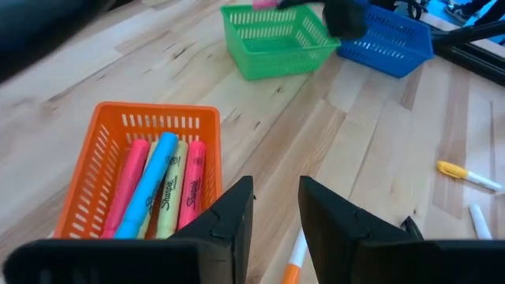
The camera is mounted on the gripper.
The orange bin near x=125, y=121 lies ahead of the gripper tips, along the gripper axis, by 0.146 m.
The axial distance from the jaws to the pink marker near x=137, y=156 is 0.136 m.
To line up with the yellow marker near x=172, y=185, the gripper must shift left.
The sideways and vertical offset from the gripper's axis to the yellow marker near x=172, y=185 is 0.088 m left and 0.064 m down.
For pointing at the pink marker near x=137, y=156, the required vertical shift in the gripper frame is down.
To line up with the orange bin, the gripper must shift left.
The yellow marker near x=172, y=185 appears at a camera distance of 0.241 m.
